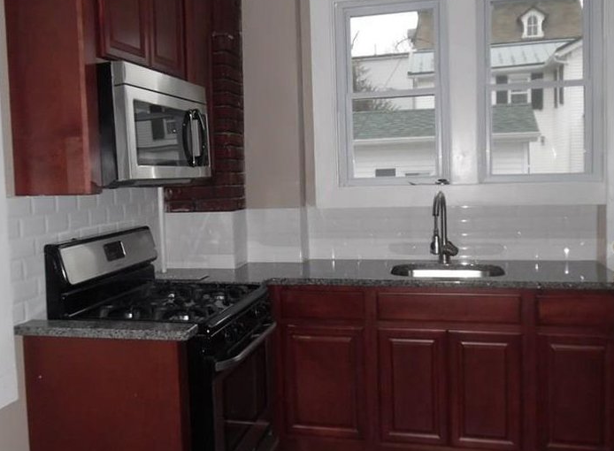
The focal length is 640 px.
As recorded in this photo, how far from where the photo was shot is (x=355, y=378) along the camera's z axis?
3.01 m

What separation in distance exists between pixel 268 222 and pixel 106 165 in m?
1.36

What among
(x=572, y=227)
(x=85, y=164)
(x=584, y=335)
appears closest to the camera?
(x=85, y=164)

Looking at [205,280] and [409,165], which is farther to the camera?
[409,165]

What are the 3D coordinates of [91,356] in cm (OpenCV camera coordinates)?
(-73, 44, 214)

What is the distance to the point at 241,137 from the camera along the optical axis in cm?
346

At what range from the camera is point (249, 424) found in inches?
102

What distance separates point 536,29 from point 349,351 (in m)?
1.91

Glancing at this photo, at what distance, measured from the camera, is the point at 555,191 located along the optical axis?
331 centimetres

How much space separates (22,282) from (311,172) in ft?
5.86

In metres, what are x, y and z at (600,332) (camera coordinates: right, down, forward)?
(1.23, 0.45, 2.80)

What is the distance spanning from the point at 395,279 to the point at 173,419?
49.0 inches

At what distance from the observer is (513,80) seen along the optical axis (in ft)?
11.1

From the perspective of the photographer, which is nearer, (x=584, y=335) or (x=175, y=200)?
(x=584, y=335)

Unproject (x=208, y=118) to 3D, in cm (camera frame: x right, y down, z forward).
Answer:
(-48, -53, 312)

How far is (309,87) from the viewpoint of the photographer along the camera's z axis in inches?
139

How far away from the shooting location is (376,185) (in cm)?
353

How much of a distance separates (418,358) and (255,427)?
0.80 m

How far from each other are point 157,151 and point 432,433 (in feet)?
5.74

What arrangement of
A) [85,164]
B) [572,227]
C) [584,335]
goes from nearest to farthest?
[85,164]
[584,335]
[572,227]

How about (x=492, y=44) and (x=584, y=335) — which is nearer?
(x=584, y=335)

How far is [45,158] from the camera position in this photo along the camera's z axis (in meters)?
2.18

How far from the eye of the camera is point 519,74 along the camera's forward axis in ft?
11.1
